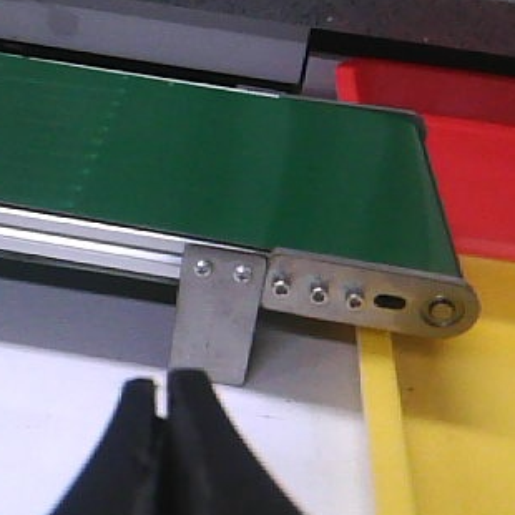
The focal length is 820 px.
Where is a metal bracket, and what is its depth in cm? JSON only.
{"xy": [223, 279], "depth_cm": 32.4}
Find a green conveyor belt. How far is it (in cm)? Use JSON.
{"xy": [142, 152], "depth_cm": 37.7}
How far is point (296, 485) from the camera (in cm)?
31.0
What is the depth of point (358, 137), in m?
0.410
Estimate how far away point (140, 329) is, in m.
0.377
